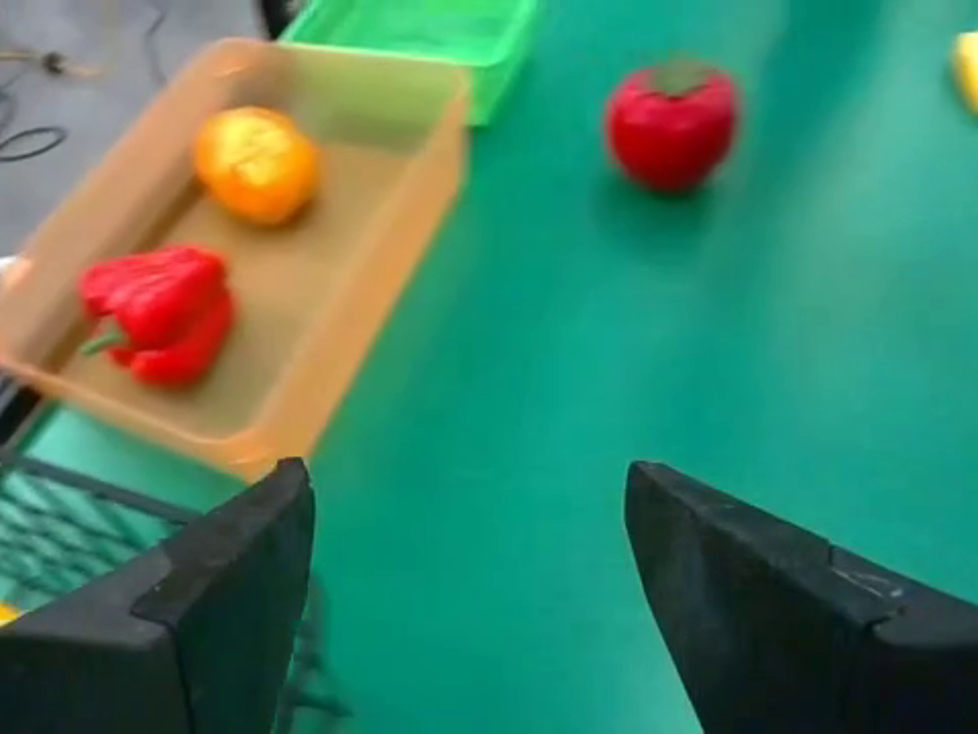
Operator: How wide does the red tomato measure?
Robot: 67 millimeters
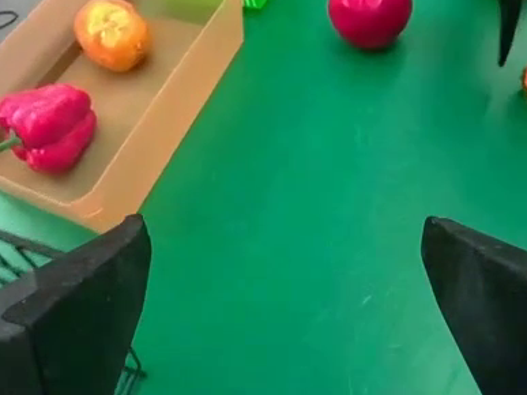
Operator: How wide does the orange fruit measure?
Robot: 64 millimeters
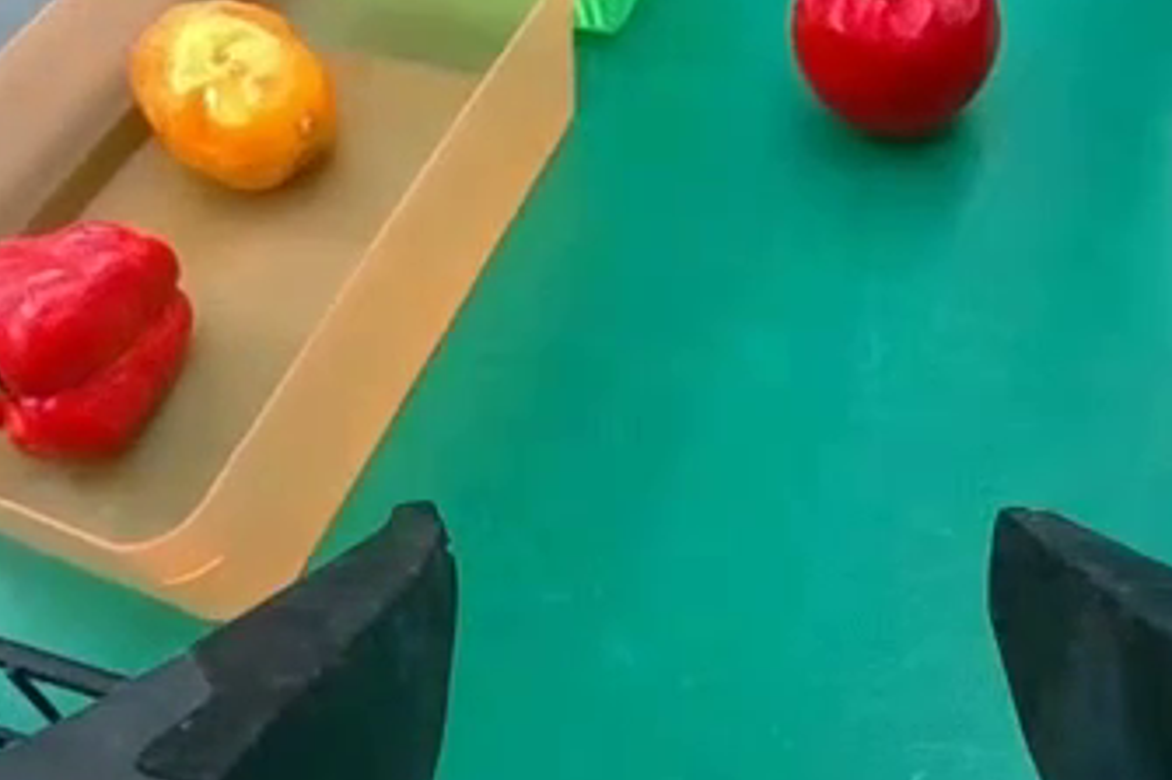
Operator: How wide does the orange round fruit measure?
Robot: 75 millimeters
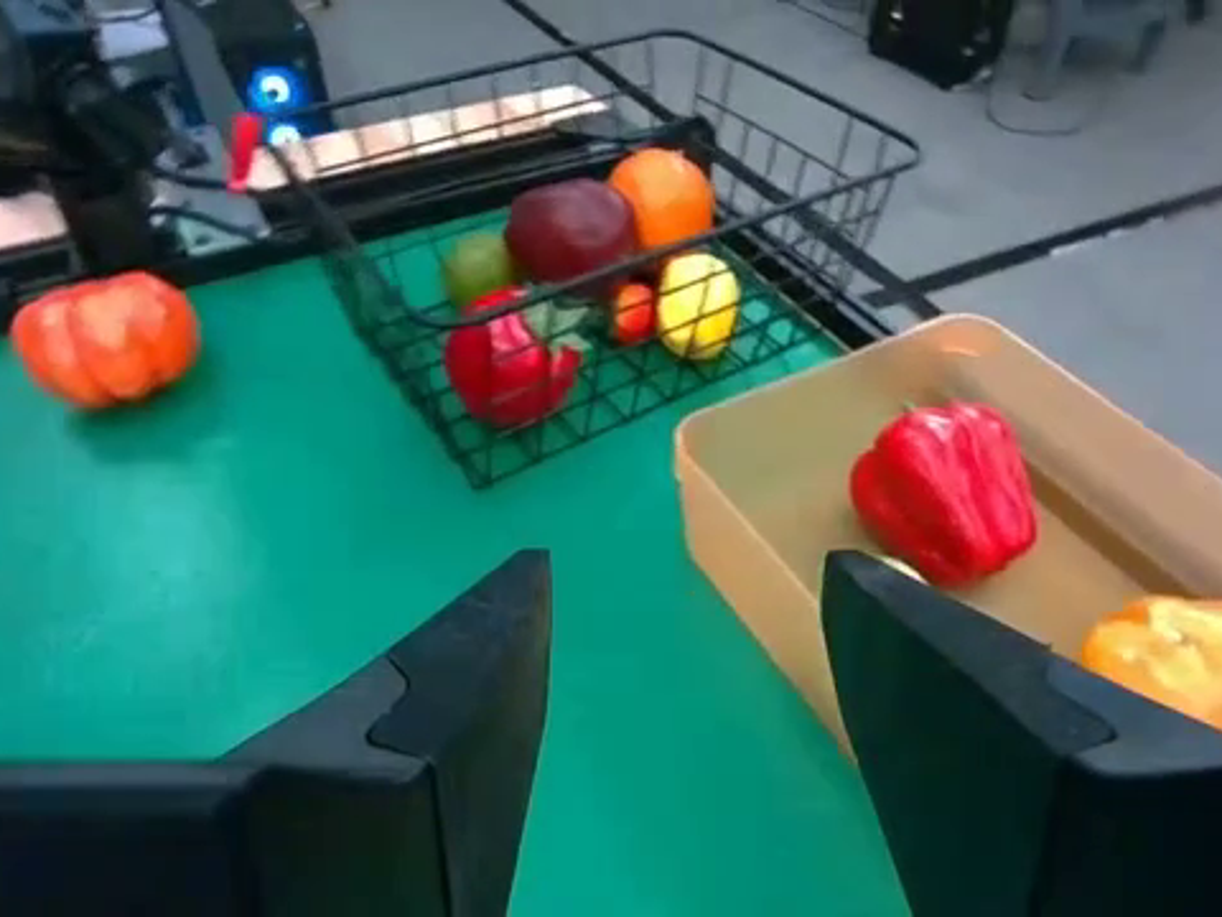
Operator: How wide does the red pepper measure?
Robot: 71 millimeters
